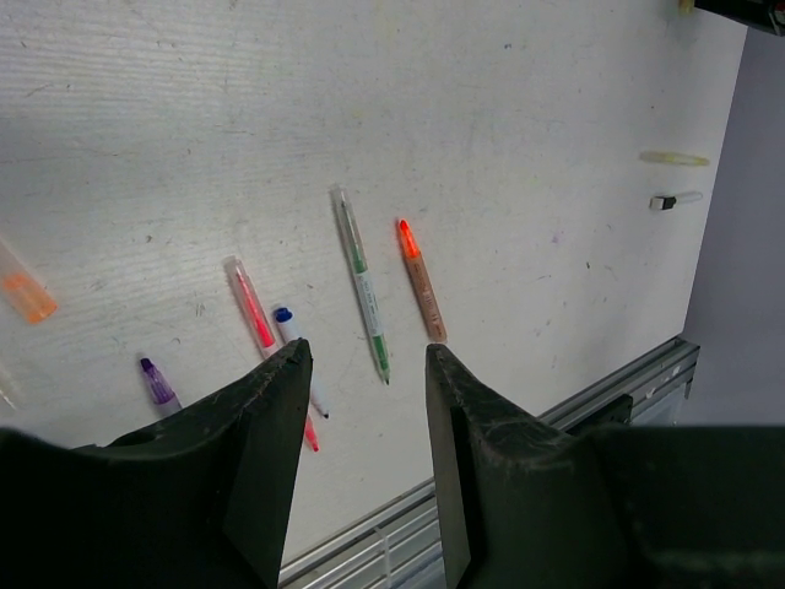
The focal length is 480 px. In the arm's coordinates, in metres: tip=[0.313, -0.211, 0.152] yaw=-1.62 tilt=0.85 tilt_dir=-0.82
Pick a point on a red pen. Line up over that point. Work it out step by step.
Red pen: pixel (243, 288)
Going straight down, the gripper lands at: (210, 267)
Error right in the image: about 0.015 m
Error up in the image: about -0.013 m
Image right, in the arm's axes = (cos(yaw), sin(yaw)) = (cos(-1.62), sin(-1.62)) = (-0.049, -0.999)
Image up, in the arm's axes = (-sin(yaw), cos(yaw)) = (0.999, -0.049)
Move = error right * image right + error up * image up = 0.015 * (-0.049, -0.999) + (-0.013) * (0.999, -0.049) = (-0.014, -0.014) m
New position = tip + move = (0.313, -0.211) + (-0.014, -0.014) = (0.299, -0.225) m
Distance to move = sqrt((-0.014)^2 + (-0.014)^2) = 0.01980 m
Lined up already (within 0.02 m)? 0.01980 < 0.02, so yes
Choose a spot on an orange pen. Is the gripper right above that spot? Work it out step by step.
Orange pen: pixel (412, 257)
Going straight down, the gripper lands at: (210, 267)
Error right in the image: about 0.132 m
Error up in the image: about -0.012 m (as if seen from straight overhead; perspective puts the point's pixel above the landing spot)
Image right, in the arm's axes = (cos(yaw), sin(yaw)) = (cos(-1.62), sin(-1.62)) = (-0.049, -0.999)
Image up, in the arm's axes = (-sin(yaw), cos(yaw)) = (0.999, -0.049)
Move = error right * image right + error up * image up = 0.132 * (-0.049, -0.999) + (-0.012) * (0.999, -0.049) = (-0.018, -0.131) m
New position = tip + move = (0.313, -0.211) + (-0.018, -0.131) = (0.295, -0.342) m
Distance to move = sqrt((-0.018)^2 + (-0.131)^2) = 0.132 m
Lined up (within 0.02 m)? 0.132 >= 0.02, so no
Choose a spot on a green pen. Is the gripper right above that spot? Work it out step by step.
Green pen: pixel (352, 244)
Going straight down, the gripper lands at: (210, 267)
Error right in the image: about 0.084 m
Error up in the image: about 0.002 m
Image right, in the arm's axes = (cos(yaw), sin(yaw)) = (cos(-1.62), sin(-1.62)) = (-0.049, -0.999)
Image up, in the arm's axes = (-sin(yaw), cos(yaw)) = (0.999, -0.049)
Move = error right * image right + error up * image up = 0.084 * (-0.049, -0.999) + 0.002 * (0.999, -0.049) = (-0.002, -0.084) m
New position = tip + move = (0.313, -0.211) + (-0.002, -0.084) = (0.311, -0.295) m
Distance to move = sqrt((-0.002)^2 + (-0.084)^2) = 0.084 m
Lined up (within 0.02 m)? 0.084 >= 0.02, so no
